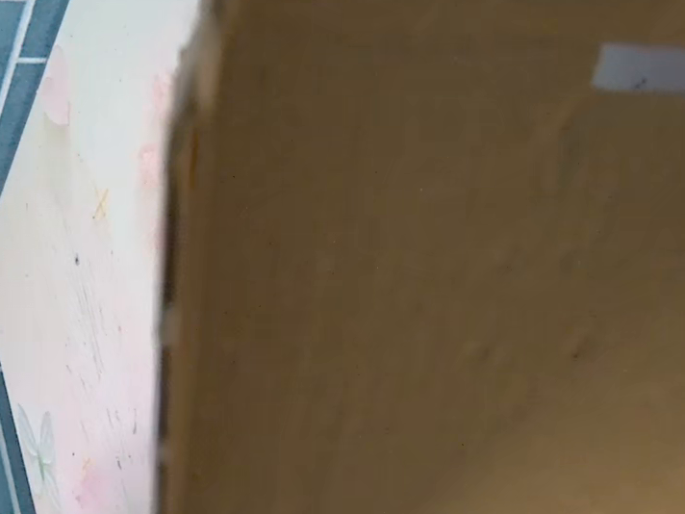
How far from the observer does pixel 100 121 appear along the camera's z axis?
376 millimetres

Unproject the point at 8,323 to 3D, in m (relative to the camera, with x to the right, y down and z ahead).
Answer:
(-0.324, 0.062, 0.576)

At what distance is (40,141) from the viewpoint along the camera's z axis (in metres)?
0.453

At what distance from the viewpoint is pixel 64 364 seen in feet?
1.531

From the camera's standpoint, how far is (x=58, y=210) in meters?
0.439

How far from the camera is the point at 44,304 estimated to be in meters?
0.484

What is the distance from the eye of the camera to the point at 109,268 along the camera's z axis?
15.36 inches

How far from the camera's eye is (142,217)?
0.352m

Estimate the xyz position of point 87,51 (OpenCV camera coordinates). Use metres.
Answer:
(-0.155, -0.118, 0.379)

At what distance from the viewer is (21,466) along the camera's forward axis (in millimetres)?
639

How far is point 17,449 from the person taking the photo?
64.4 cm
